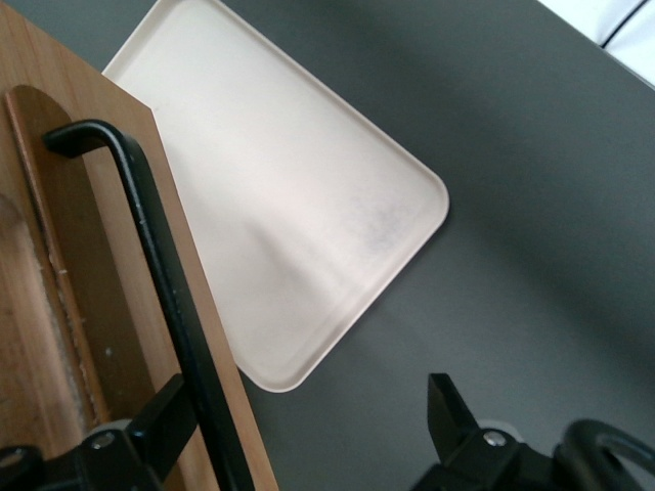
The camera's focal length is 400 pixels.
I'd like the distance from the camera to the spot at pixel (160, 72). -> I'd estimate 42.3 centimetres.
What depth would a depth sensor at the camera report for the spot at pixel (508, 315)? -> Roughly 36.9 centimetres.
the depth at the spot at pixel (239, 49)? -> It's about 41.2 centimetres away.
From where this photo was taken, how far away is the spot at pixel (351, 193)? -> I'd estimate 39.2 centimetres.
I'd like to know the distance between the spot at pixel (293, 453) and the spot at pixel (226, 90). -> Close to 38.0 centimetres.
Determine the distance from the spot at pixel (351, 193) to the spot at pixel (160, 72). -> About 24.8 centimetres, straight-line.
distance the spot at pixel (239, 49) and the spot at pixel (104, 38) -> Straight line: 16.0 centimetres.
Depth to the spot at pixel (293, 453), please. -> Estimated at 39.4 centimetres.
